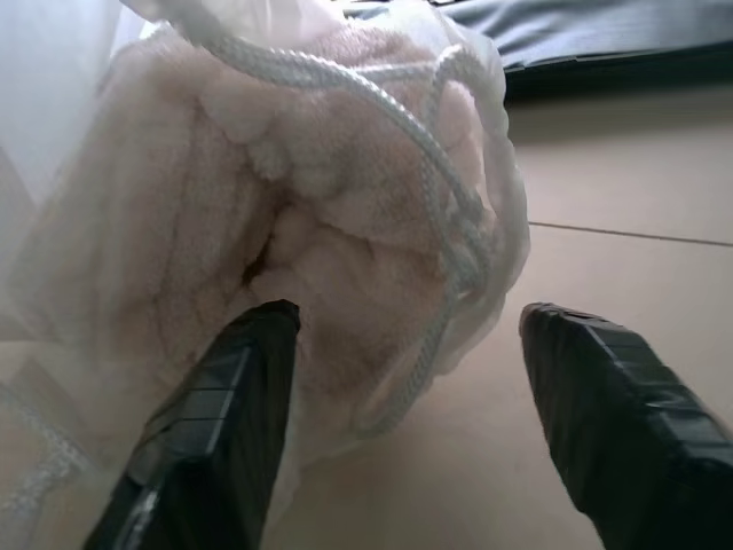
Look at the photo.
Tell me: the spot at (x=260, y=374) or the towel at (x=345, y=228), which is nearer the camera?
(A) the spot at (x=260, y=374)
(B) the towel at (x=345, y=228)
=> A
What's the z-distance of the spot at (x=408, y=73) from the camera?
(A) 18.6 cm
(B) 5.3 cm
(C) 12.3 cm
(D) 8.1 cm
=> D
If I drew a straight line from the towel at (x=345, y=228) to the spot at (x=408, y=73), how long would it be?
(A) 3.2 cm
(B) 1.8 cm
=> A
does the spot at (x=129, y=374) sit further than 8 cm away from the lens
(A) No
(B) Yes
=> B
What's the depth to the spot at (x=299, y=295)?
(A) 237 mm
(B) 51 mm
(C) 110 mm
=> C
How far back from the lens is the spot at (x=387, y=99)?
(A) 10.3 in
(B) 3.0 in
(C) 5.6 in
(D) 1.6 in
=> B
